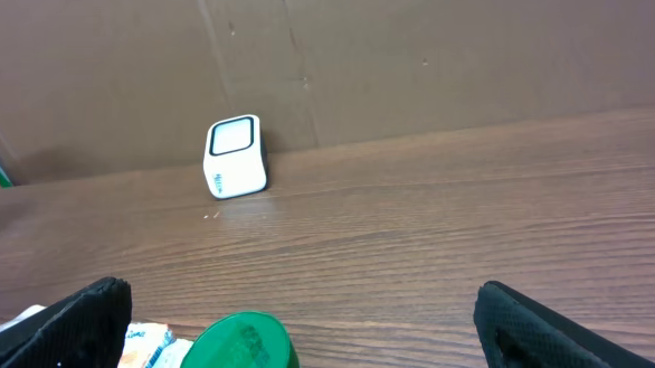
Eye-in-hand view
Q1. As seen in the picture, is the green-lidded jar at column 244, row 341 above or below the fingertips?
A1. below

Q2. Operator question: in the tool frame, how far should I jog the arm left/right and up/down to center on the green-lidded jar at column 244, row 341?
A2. 3.4cm to the left / 10.2cm down

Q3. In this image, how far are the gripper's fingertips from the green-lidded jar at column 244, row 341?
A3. approx. 12.8cm

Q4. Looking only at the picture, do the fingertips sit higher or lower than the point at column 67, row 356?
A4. higher

